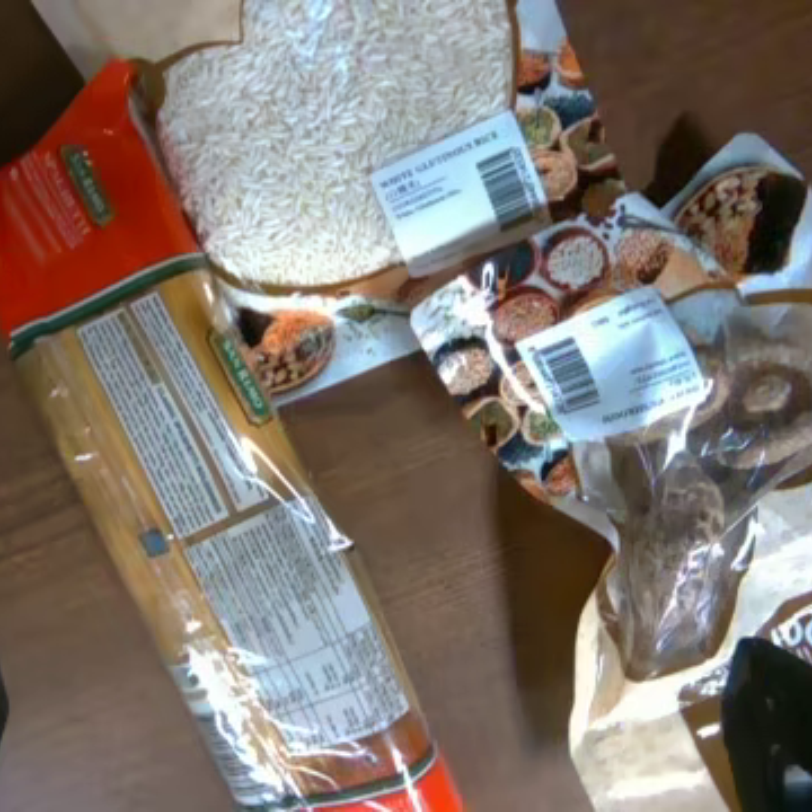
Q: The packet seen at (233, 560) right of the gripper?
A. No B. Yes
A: A
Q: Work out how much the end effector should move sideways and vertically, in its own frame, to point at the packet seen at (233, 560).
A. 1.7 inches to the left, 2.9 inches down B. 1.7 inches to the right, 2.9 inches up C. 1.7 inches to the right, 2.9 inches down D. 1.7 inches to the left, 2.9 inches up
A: A
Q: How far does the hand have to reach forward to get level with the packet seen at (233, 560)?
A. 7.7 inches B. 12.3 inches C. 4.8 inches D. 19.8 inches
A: C
